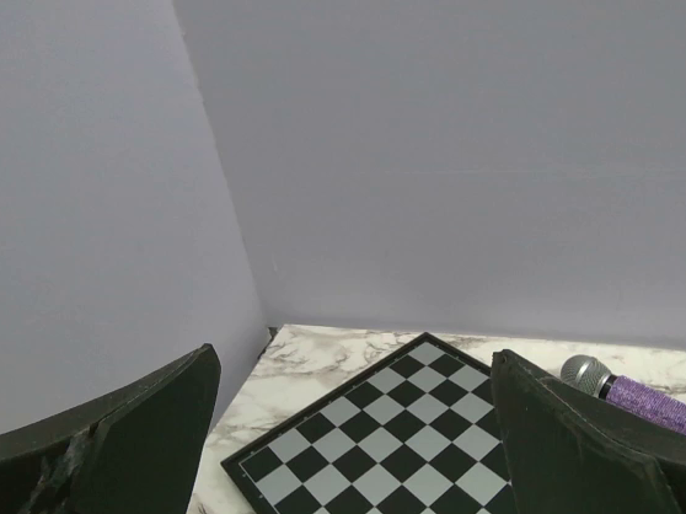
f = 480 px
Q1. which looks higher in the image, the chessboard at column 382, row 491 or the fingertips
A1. The fingertips.

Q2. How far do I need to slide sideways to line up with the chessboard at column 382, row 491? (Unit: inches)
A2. Right by 0.6 inches.

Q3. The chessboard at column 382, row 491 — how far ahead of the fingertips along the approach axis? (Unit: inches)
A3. ~3.0 inches.

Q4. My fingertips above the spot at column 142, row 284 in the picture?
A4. No.

